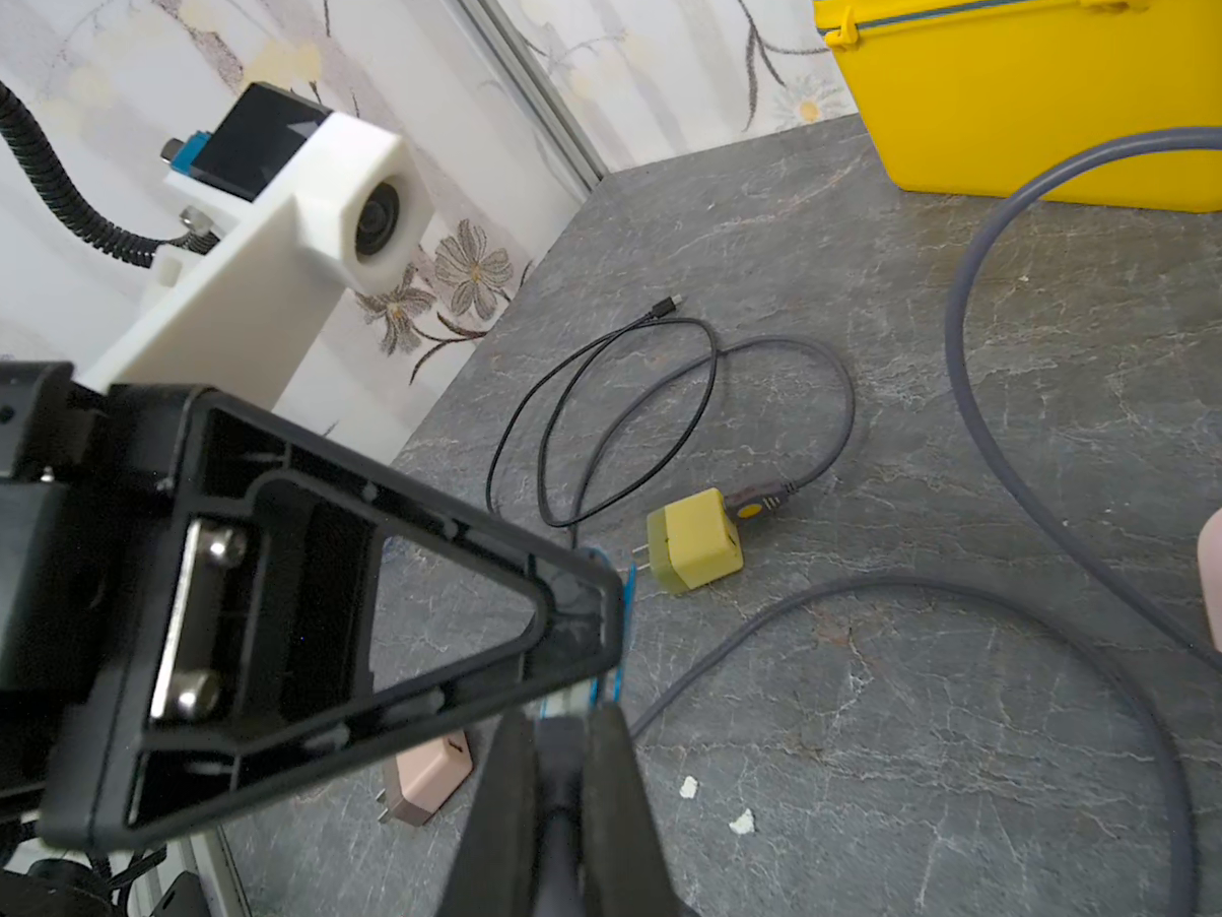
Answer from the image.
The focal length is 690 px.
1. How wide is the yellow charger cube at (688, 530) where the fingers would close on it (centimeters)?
4.8
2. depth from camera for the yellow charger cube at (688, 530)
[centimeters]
37.1
